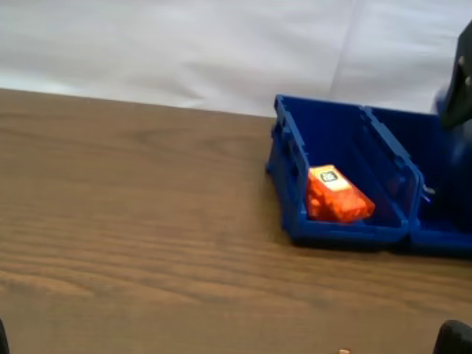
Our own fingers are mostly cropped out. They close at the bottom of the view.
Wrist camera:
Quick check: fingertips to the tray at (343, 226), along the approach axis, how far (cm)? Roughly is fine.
About 26 cm.

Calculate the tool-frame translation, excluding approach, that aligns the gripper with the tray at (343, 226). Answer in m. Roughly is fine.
0.09 m right / 0.13 m down.

